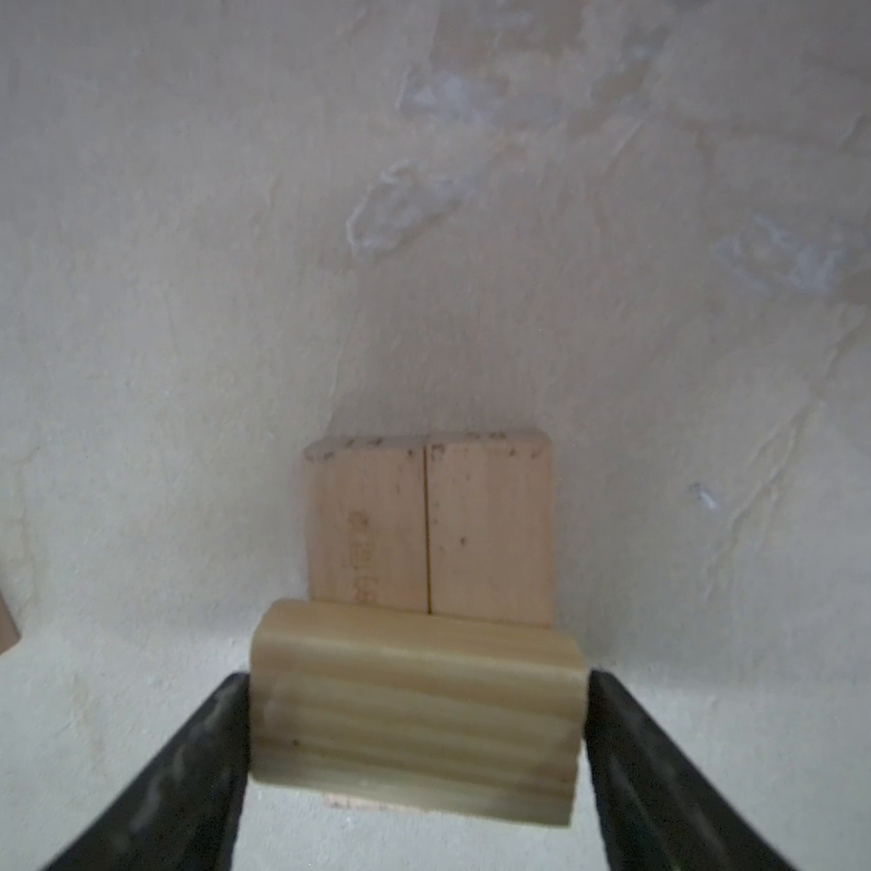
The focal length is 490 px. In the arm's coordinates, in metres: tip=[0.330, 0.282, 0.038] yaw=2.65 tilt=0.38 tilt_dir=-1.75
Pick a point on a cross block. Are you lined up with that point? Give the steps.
Cross block: at (414, 724)
Spot straight below the gripper: (415, 709)
Error right in the picture ≈ 0.000 m
Error up in the picture ≈ 0.002 m
Picture right, in the arm's axes = (cos(yaw), sin(yaw)) = (cos(2.65), sin(2.65)) = (-0.882, 0.472)
Picture up, in the arm's axes = (-sin(yaw), cos(yaw)) = (-0.472, -0.882)
Move = error right × picture right + error up × picture up = 0.000 × (-0.882, 0.472) + 0.002 × (-0.472, -0.882) = (-0.001, -0.002) m
New position = tip + move = (0.330, 0.282) + (-0.001, -0.002) = (0.329, 0.280) m
Distance to move = √((-0.001)² + (-0.002)²) = 0.002 m
Lined up (within 0.02 m)? 0.002 < 0.02, so yes
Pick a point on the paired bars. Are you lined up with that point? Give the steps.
Paired bars: at (429, 527)
Spot straight below the gripper: (415, 709)
Error right in the picture ≈ 0.002 m
Error up in the picture ≈ 0.032 m
Picture right, in the arm's axes = (cos(yaw), sin(yaw)) = (cos(2.65), sin(2.65)) = (-0.882, 0.472)
Picture up, in the arm's axes = (-sin(yaw), cos(yaw)) = (-0.472, -0.882)
Move = error right × picture right + error up × picture up = 0.002 × (-0.882, 0.472) + 0.032 × (-0.472, -0.882) = (-0.017, -0.027) m
New position = tip + move = (0.330, 0.282) + (-0.017, -0.027) = (0.313, 0.255) m
Distance to move = √((-0.017)² + (-0.027)²) = 0.032 m
Lined up (within 0.02 m)? 0.032 ≥ 0.02, so no
